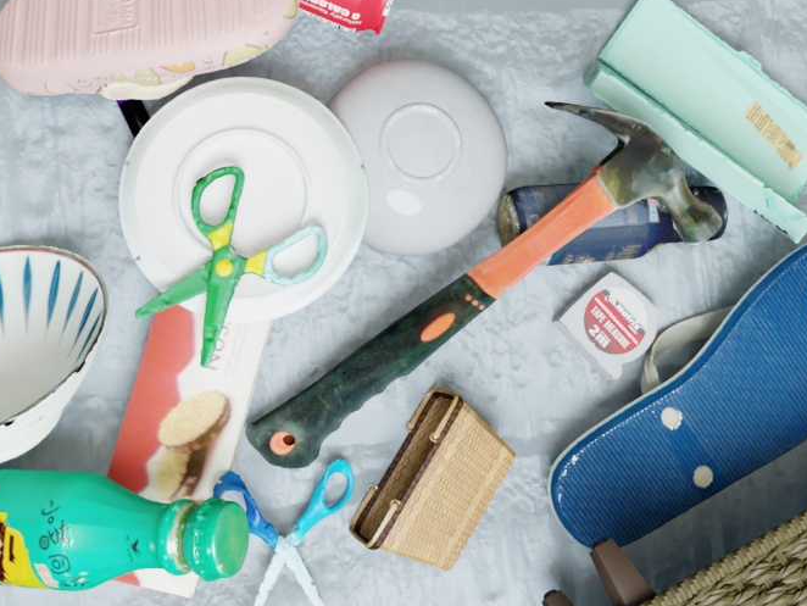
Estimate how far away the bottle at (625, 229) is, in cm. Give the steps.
Edge pixels: (495, 221), (727, 221)
Physical size across the view: about 16.2 cm
Size in the image = 727 - 495 = 232 px
Focal length: about 1120 px
Depth = focal length * physical size / size in the image = 1120 * 16.2 / 232 = 78.2 cm
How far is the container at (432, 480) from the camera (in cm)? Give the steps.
Edge pixels: (459, 395), (368, 548)
Physical size across the view: about 11.8 cm
Size in the image = sqrt((459 - 368)^2 + (548 - 395)^2) = 178 px
Depth = focal length * physical size / size in the image = 1120 * 11.8 / 178 = 74.2 cm
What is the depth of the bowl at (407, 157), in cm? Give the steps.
Edge pixels: (417, 60), (417, 255)
Physical size across the view: about 13.1 cm
Size in the image = 255 - 60 = 195 px
Depth = focal length * physical size / size in the image = 1120 * 13.1 / 195 = 75.2 cm
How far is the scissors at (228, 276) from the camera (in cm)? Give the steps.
Edge pixels: (242, 170), (139, 317)
Physical size across the view: about 11.0 cm
Size in the image = sqrt((242 - 139)^2 + (317 - 170)^2) = 179 px
Depth = focal length * physical size / size in the image = 1120 * 11.0 / 179 = 68.8 cm
